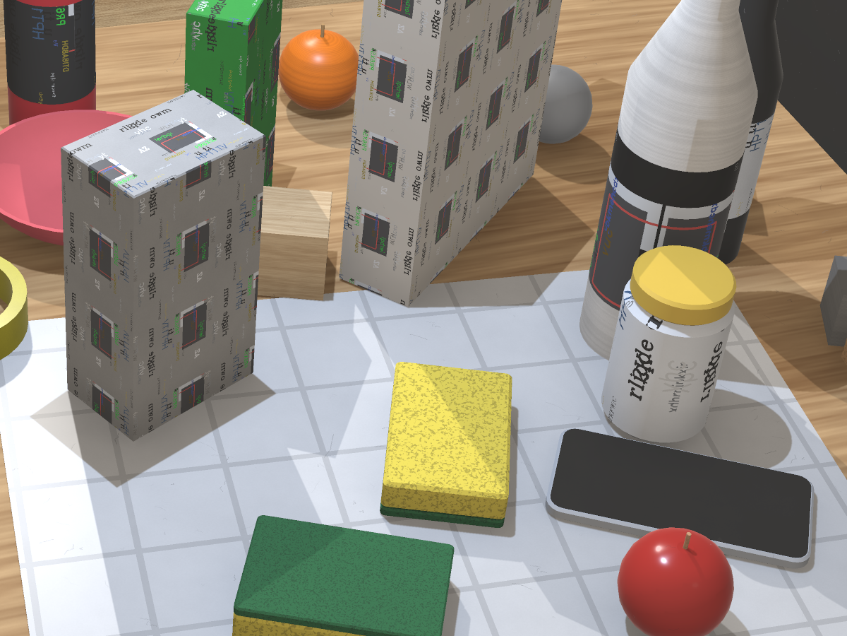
The front-to-back separation from the phone near column 682, row 496 back to the surface at column 564, row 78 is 10.2 inches.
The front-to-back separation from the box near column 161, row 260 back to the block near column 293, row 242 is 6.1 inches.
The distance from the camera to the jar near column 669, row 344 is 41.4 inches.
The camera sees the surface at column 650, row 392 at a depth of 42.4 inches.
